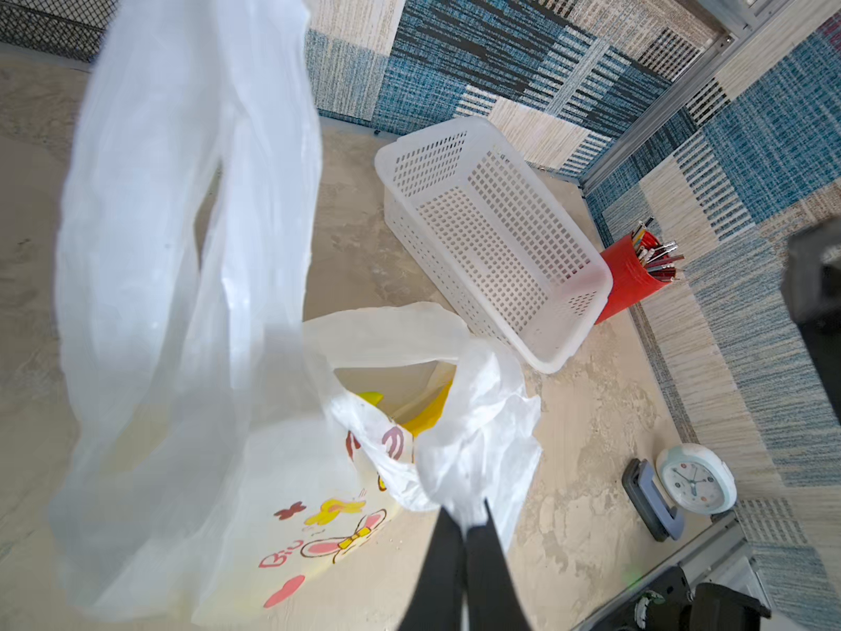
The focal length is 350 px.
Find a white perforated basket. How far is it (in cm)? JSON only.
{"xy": [473, 215], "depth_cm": 64.5}
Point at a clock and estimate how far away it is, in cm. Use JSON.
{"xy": [698, 480], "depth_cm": 57.8}
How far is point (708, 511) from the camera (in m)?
0.58
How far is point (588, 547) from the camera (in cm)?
49.2
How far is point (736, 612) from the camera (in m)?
0.38
